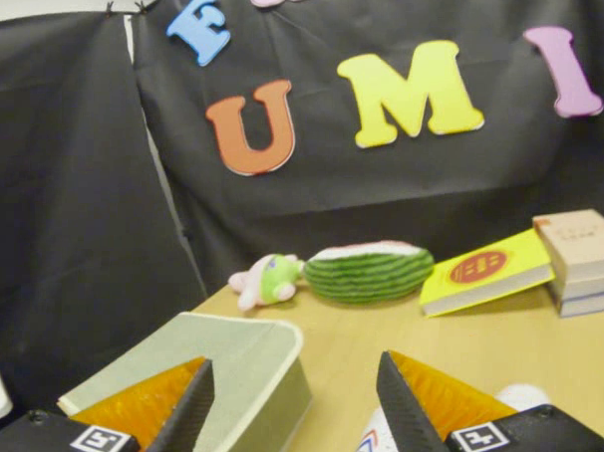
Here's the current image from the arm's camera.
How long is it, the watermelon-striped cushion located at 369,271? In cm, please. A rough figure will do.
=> about 30 centimetres
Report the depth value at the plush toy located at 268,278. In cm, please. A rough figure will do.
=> about 79 centimetres
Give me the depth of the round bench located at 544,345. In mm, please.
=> about 387 millimetres
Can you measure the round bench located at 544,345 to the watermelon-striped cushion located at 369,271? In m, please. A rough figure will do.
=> about 0.39 metres
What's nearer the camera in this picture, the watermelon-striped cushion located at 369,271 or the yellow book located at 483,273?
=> the yellow book
